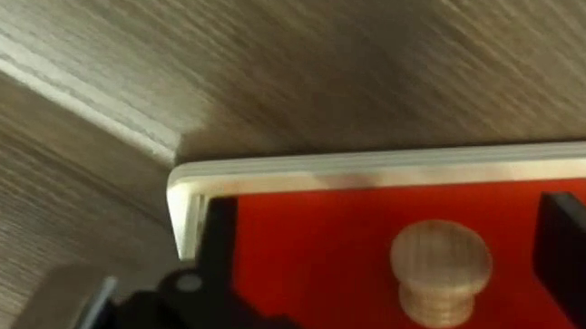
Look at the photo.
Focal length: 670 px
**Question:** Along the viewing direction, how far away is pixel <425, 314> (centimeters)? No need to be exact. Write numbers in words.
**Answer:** seventeen centimetres

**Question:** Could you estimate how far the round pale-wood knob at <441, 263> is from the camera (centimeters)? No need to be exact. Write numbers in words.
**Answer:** seventeen centimetres

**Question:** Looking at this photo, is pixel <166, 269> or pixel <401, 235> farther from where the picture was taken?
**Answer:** pixel <166, 269>

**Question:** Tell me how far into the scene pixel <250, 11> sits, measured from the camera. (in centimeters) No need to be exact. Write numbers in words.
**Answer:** nineteen centimetres

